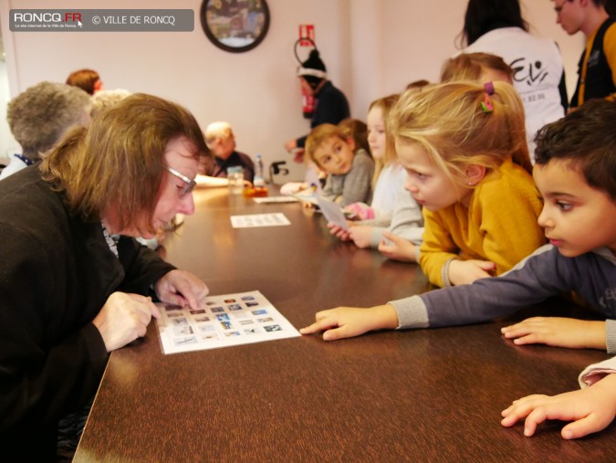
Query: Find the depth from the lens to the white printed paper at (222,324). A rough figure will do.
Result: 1.8 m
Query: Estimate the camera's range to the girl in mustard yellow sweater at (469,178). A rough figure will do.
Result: 1.9 m
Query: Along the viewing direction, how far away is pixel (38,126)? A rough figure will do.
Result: 2.7 m
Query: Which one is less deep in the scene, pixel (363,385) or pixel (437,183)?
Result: Pixel (363,385)
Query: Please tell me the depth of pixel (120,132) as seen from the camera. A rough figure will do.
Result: 1.7 m
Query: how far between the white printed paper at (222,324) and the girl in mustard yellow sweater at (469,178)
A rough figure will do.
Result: 0.7 m
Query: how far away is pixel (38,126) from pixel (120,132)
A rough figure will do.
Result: 1.1 m
